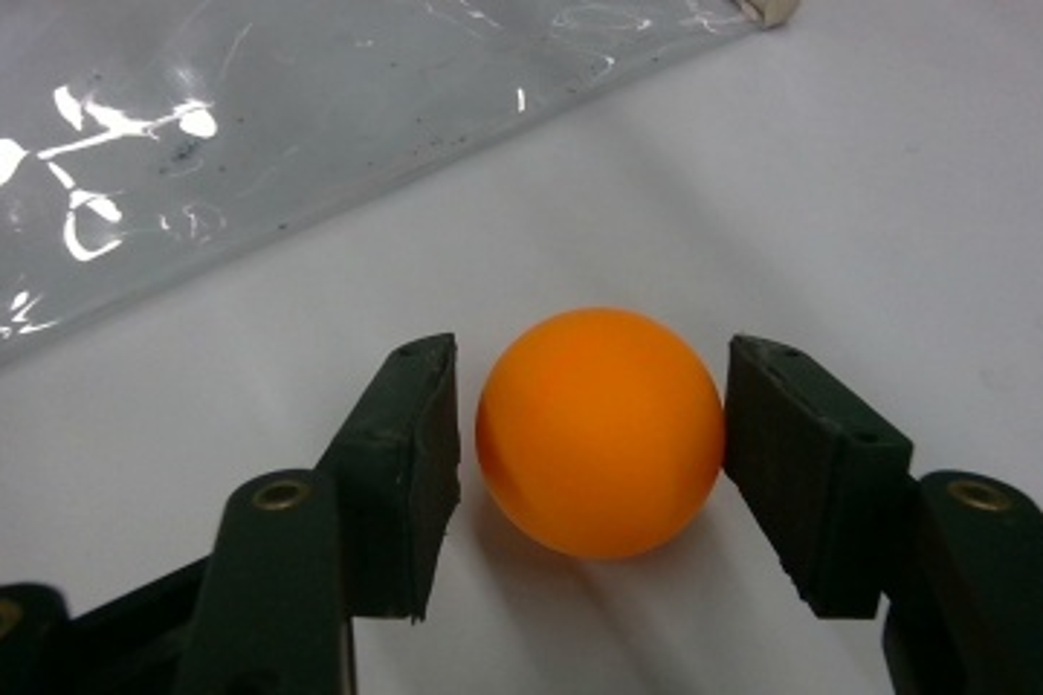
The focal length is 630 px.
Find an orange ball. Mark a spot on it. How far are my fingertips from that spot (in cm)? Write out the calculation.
Where the fingertips would meet: pixel (590, 383), depth ~ 11.2 cm
Orange ball: pixel (598, 430), depth ~ 7.9 cm
Ahead = object depth - fingertip depth = 7.9 - 11.2 = -3.3 cm
Right of the fingertips ~ -0.2 cm
Down from the fingertips ~ 0.4 cm
Distance = sqrt(ahead**2 + right**2 + down**2) = sqrt((-3.3)**2 + (-0.2)**2 + 0.4**2) = 3.3 cm
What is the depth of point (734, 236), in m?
0.146
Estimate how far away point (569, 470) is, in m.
0.080
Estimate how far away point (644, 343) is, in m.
0.085
